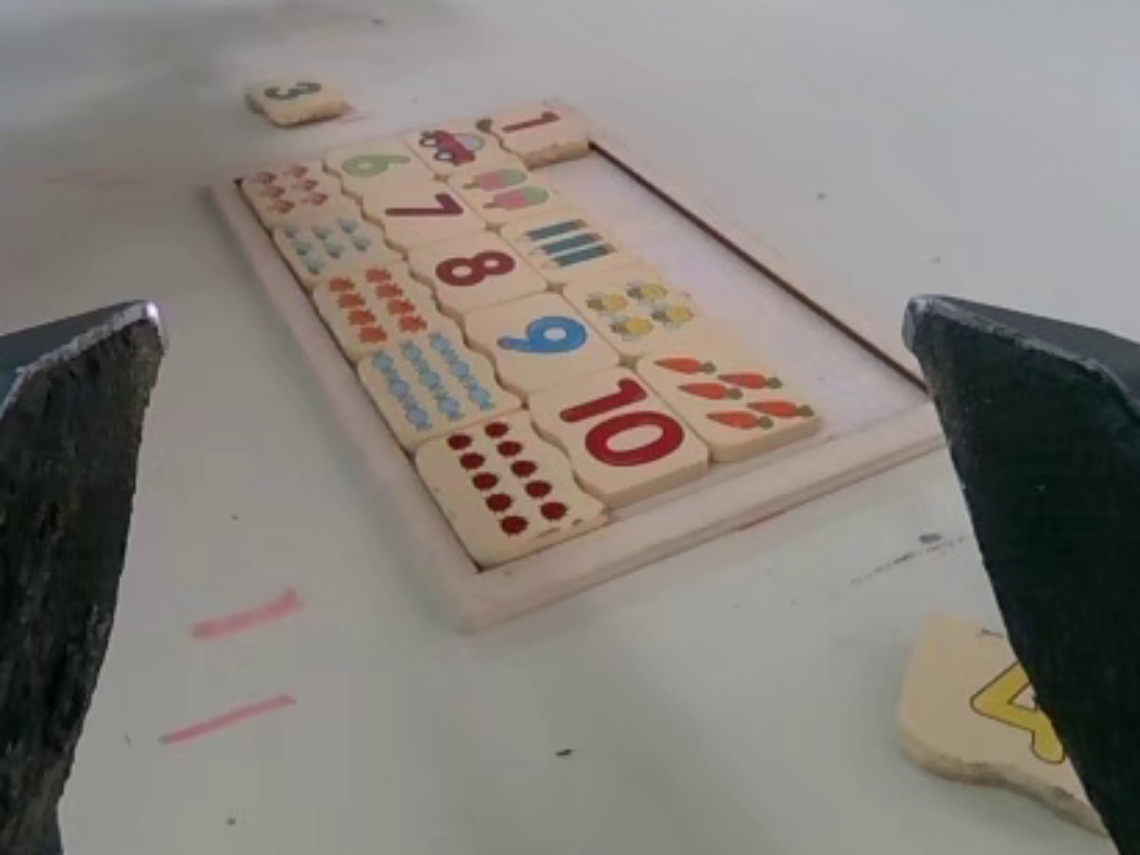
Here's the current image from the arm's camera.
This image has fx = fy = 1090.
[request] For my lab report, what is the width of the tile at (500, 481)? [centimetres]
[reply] About 2.7 cm.
